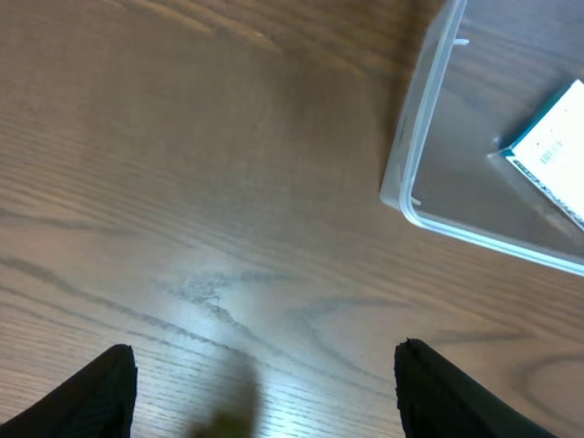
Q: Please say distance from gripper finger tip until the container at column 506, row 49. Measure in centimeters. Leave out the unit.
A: 35.9
